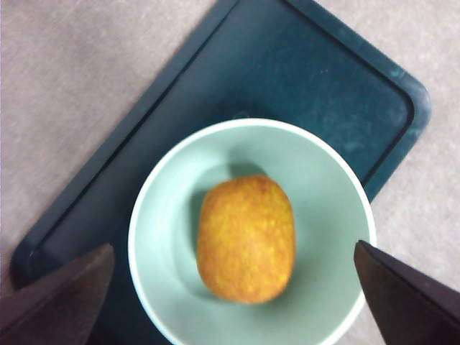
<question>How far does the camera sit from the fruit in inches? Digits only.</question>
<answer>6.7</answer>
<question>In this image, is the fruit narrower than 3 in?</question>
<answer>yes</answer>
